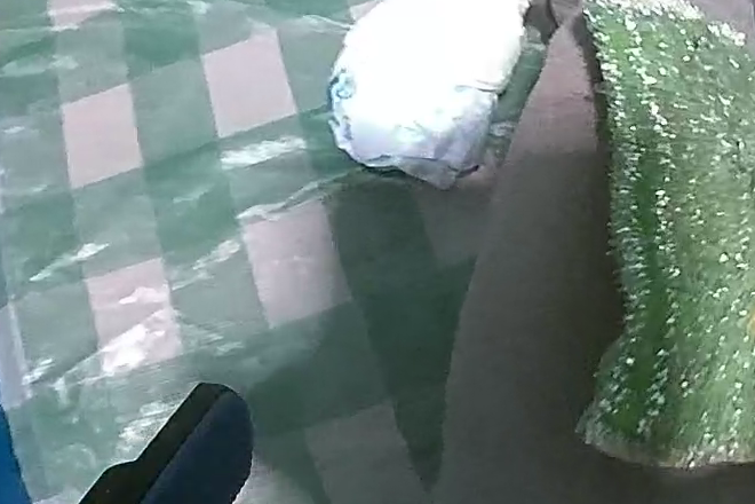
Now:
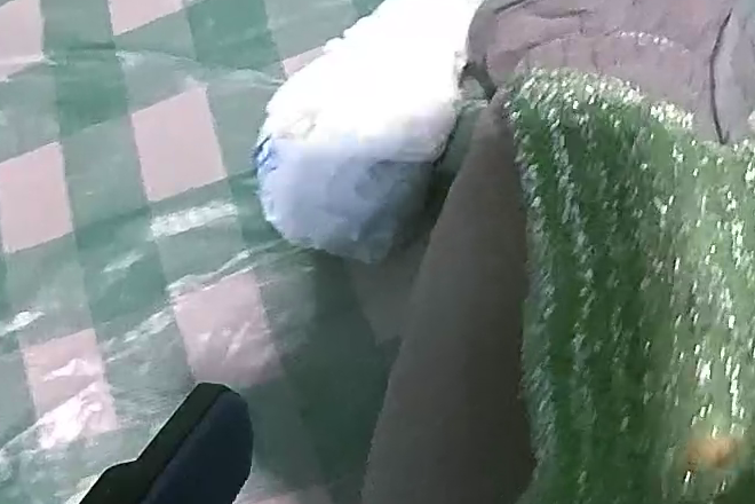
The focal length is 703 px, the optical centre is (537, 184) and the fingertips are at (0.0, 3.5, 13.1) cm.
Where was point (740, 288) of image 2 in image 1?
out of view
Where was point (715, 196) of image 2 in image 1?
out of view
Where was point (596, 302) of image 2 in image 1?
[674, 173]
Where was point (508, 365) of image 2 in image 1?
[594, 232]
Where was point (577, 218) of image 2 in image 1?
[654, 103]
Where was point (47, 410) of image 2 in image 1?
[111, 338]
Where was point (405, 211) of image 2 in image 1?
[475, 137]
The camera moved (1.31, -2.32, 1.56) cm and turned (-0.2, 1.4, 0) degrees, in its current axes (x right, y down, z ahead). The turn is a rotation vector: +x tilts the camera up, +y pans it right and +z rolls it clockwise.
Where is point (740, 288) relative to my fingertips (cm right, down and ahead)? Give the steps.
In image 1: out of view, so can't triangulate
Depth by eye ≈ 13.4 cm
Right of the camera = (x - centre x) · depth / focal length = (740 - 537) · 13.4 / 703 = 3.9 cm
Down from the camera = (y - centre y) · depth / focal length = (288 - 184) · 13.4 / 703 = 2.0 cm
Offset = (right, down, depth) - fingertips = (3.9, 2.0, 13.4) - (0.0, 3.5, 13.1) = (3.9, -1.5, 0.3) cm
Would closing now pinch that exact spot? maybe
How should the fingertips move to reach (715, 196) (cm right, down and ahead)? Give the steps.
In image 1: out of view, so can't triangulate
Depth by eye ≈ 14.4 cm
Right of the camera = (x - centre x) · depth / focal length = (715 - 537) · 14.4 / 703 = 3.6 cm
Down from the camera = (y - centre y) · depth / focal length = (196 - 184) · 14.4 / 703 = 0.2 cm
Offset = (right, down, depth) - fingertips = (3.6, 0.2, 14.4) - (0.0, 3.5, 13.1) = (3.6, -3.3, 1.3) cm
Would closing now pinch that exact spot? no
